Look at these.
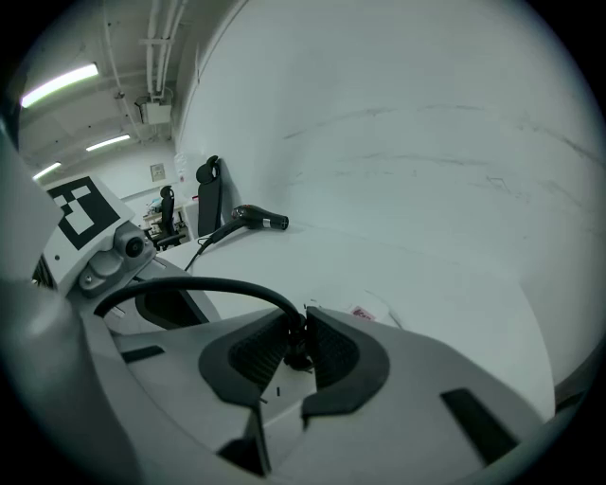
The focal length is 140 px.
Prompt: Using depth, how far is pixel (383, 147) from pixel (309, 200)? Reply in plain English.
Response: I get 262 mm.

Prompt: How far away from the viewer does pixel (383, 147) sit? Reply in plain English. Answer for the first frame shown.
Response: It's about 257 mm away.

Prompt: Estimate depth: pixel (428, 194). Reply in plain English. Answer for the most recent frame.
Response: 229 mm or so.

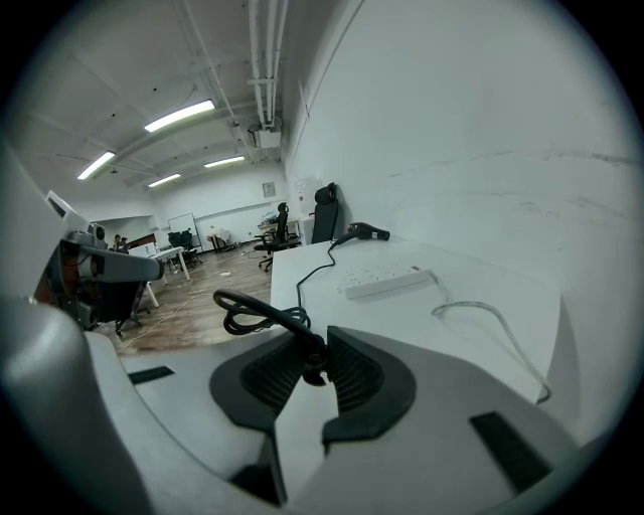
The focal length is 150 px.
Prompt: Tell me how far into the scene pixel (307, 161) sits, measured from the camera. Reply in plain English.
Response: Roughly 2031 mm.

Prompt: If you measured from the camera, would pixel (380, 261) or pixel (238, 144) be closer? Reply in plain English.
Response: Pixel (380, 261) is closest.

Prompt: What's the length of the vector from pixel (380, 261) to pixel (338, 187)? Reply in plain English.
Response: Just about 971 mm.

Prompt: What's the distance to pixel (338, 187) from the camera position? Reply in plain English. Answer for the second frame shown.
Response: It's about 1250 mm away.

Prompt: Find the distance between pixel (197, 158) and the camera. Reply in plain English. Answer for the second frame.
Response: I'd say 3452 mm.

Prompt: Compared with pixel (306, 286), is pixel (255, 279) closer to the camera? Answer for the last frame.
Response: no

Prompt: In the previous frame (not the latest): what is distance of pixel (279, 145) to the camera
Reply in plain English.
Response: Around 454 mm.

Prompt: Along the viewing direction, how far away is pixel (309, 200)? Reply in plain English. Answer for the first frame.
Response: About 456 mm from the camera.

